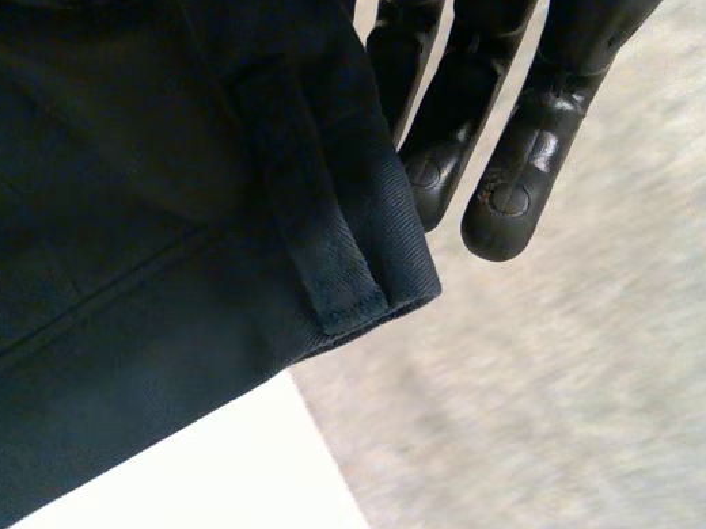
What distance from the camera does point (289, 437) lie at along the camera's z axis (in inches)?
27.14

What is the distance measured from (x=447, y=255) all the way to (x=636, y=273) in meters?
0.213

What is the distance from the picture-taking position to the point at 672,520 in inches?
24.77

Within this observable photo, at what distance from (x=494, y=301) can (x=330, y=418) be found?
274 millimetres

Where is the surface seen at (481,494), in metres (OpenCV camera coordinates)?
(0.162, 0.290, 0.691)

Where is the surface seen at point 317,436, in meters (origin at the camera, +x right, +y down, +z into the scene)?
(-0.050, 0.236, 0.744)

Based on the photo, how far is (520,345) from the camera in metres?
0.661

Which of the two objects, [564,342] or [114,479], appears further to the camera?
[564,342]

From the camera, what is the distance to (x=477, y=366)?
679 millimetres

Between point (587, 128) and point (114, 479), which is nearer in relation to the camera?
point (114, 479)

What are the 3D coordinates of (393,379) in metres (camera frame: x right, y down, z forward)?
(0.052, 0.150, 0.712)

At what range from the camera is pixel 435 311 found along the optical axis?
2.255 ft

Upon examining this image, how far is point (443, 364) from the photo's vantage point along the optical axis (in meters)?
0.691

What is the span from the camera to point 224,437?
0.584 metres

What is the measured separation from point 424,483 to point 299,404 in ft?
0.635

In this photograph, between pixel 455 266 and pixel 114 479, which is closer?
pixel 114 479

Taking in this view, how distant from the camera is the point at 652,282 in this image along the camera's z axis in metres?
0.614

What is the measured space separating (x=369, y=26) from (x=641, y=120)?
344 millimetres

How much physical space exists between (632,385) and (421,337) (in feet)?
0.810

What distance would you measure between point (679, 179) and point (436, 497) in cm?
48.3

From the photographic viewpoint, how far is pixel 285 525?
1.976ft
